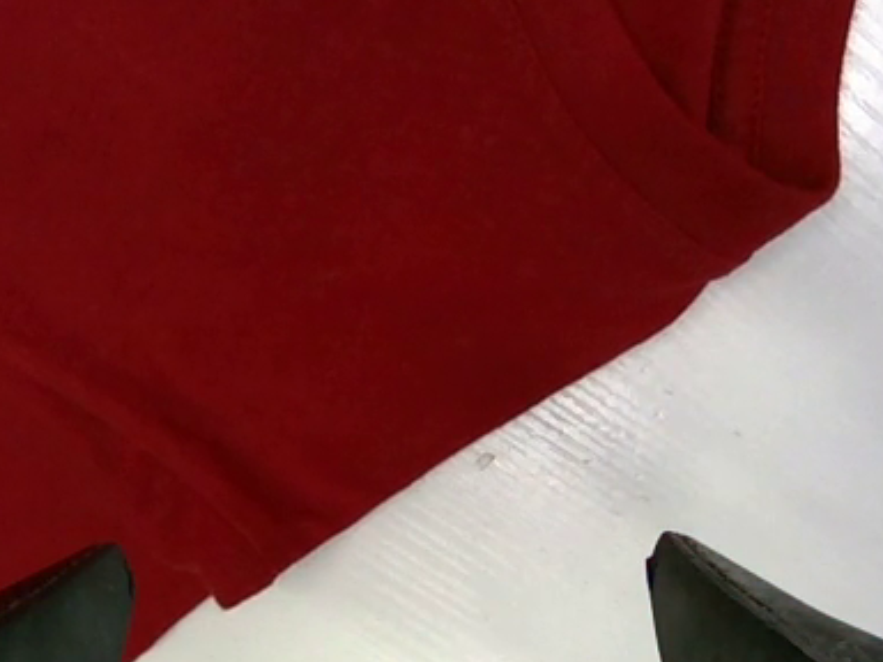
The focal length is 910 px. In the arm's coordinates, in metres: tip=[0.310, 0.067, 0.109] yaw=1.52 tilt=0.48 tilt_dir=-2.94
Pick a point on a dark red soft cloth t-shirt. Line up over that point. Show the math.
Dark red soft cloth t-shirt: pixel (143, 214)
Spot straight below the gripper: (440, 391)
Gap right in the picture ~ -0.070 m
Gap up in the picture ~ 0.041 m
Picture right, in the arm's axes = (cos(yaw), sin(yaw)) = (cos(1.52), sin(1.52)) = (0.051, 0.999)
Picture up, in the arm's axes = (-sin(yaw), cos(yaw)) = (-0.999, 0.051)
Move = gap right * picture right + gap up * picture up = -0.070 * (0.051, 0.999) + 0.041 * (-0.999, 0.051) = (-0.045, -0.068) m
Goal = tip + move = (0.310, 0.067) + (-0.045, -0.068) = (0.265, -0.001) m
Length of the move = sqrt((-0.045)**2 + (-0.068)**2) = 0.082 m
Lined up before the move (within 0.02 m)? 0.082 >= 0.02, so no
